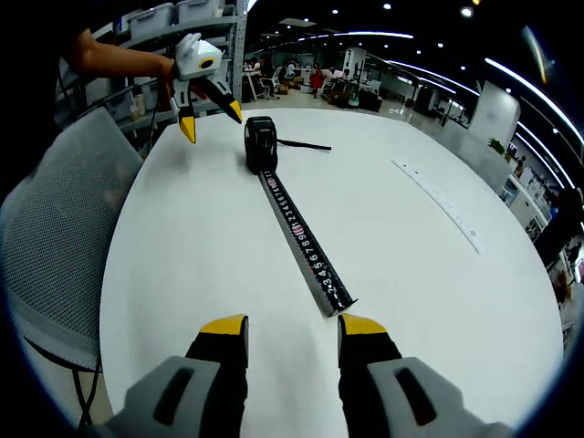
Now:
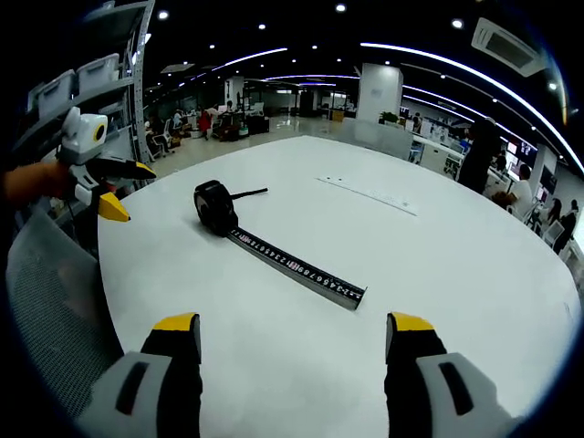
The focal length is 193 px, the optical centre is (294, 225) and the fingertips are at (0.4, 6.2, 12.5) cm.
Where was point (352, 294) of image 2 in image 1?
[336, 298]
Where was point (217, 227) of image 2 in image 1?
[252, 162]
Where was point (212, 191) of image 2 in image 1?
[257, 124]
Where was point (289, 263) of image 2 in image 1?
[295, 225]
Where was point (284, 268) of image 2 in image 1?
[286, 228]
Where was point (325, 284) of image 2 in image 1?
[315, 267]
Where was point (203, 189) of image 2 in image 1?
[251, 121]
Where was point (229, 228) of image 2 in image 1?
[264, 168]
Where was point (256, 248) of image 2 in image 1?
[276, 196]
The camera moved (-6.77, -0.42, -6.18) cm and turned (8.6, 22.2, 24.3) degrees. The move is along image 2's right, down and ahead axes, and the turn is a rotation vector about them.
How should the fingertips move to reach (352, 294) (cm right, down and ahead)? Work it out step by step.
Match in image 1: (336, 298)
Lens distortion: small
Corrected for the turn = (336, 298) rotated by (-8.6, -22.2, -24.3) degrees = (296, 320)
Shift in x = 296 - 352 = -56 px
Pixels from centre = 296 - 294 = 2 px
Depth = (focal length * move right - pixels from centre * move ahead) / shift = (193 * (-6.77) - 2 * (-6.18)) / (-56) = (-1306.61 - (-12.36)) / (-56) = -1294.25 / (-56) = 23.1 cm
Right of the camera ≈ 7.4 cm
Down from the camera ≈ 9.1 cm
Offset = (right, down, depth) - fingertips = (7.4, 9.1, 23.1) - (0.4, 6.2, 12.5) = (7.0, 2.9, 10.6) cm
Would closing now pinch that exact spot? no
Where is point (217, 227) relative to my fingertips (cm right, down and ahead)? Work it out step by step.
Match in image 1: (252, 162)
Lens distortion: small
Corrected for the turn = (252, 162) rotated by (-8.6, -22.2, -24.3) degrees = (145, 227)
Shift in x = 145 - 217 = -72 px
Pixels from centre = 145 - 294 = -149 px
Depth = (focal length * move right - pixels from centre * move ahead) / shift = (193 * (-6.77) - (-149) * (-6.18)) / (-72) = (-1306.61 - 920.82) / (-72) = -2227.43 / (-72) = 30.9 cm
Right of the camera ≈ -13.1 cm
Down from the camera ≈ 0.4 cm
Offset = (right, down, depth) - fingertips = (-13.1, 0.4, 30.9) - (0.4, 6.2, 12.5) = (-13.5, -5.8, 18.4) cm
Would closing now pinch that exact spot? no
